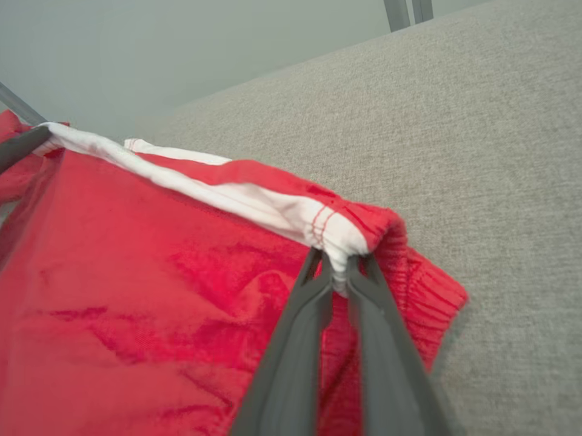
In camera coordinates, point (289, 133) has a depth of 21 centimeters.
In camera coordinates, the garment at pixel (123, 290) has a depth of 15 centimeters.
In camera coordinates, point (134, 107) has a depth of 79 centimeters.
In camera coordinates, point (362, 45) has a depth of 27 centimeters.
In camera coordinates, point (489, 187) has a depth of 11 centimeters.
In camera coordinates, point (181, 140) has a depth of 29 centimeters.
